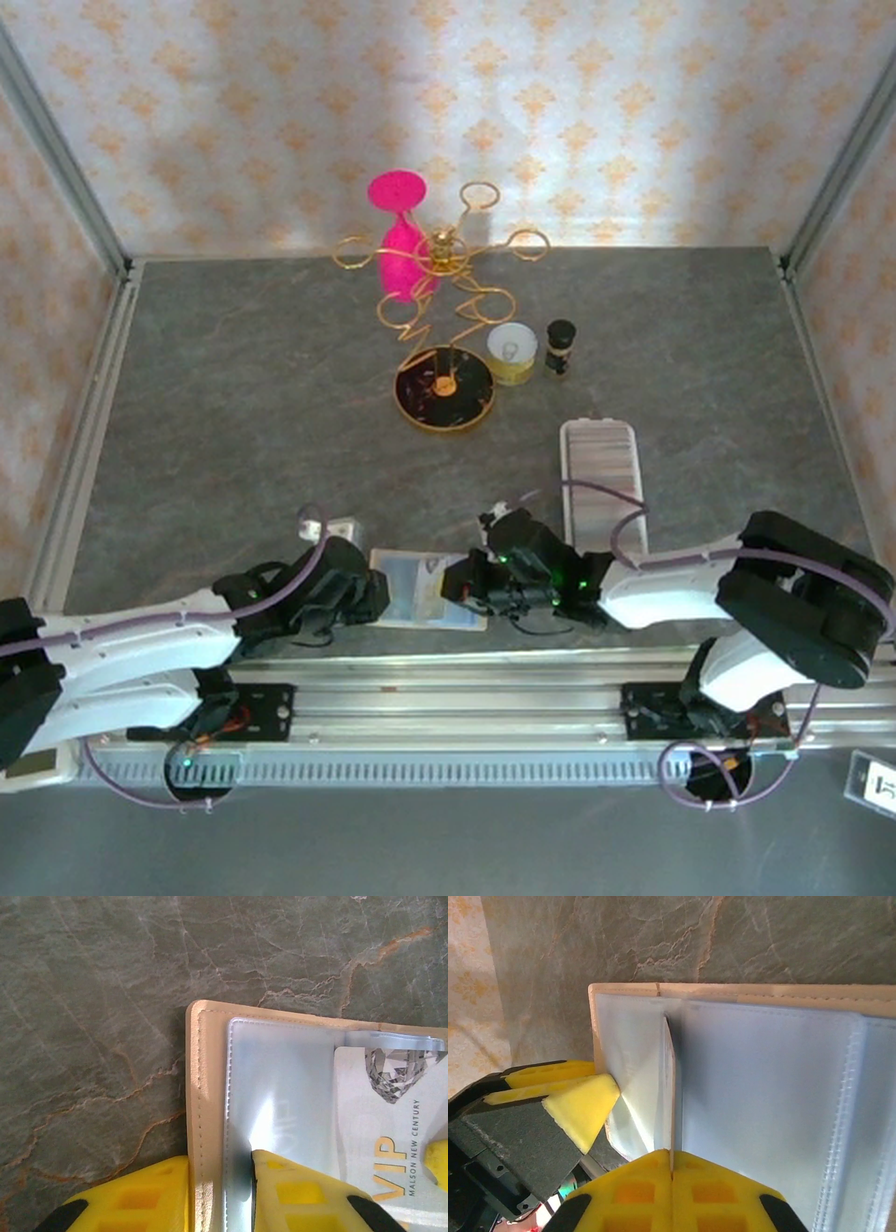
In this image, which is closer: the surface at x=433, y=938 or the surface at x=122, y=1131? Use a full sentence. Answer: Of the surface at x=433, y=938 and the surface at x=122, y=1131, the lower depth value goes to the surface at x=122, y=1131.
Camera-to-single card holder at x=206, y=1099 range? Use a full sentence. Answer: From where the picture was taken, the single card holder at x=206, y=1099 is about 8.9cm away.
is the surface at x=145, y=1140 further away than 20cm from cam
Reply YES or NO. Answer: NO
Now determine: the surface at x=349, y=940 or the surface at x=69, y=1056, which is farther from the camera? Use a full sentence. Answer: When the surface at x=349, y=940 and the surface at x=69, y=1056 are compared by camera distance, the farther is the surface at x=349, y=940.
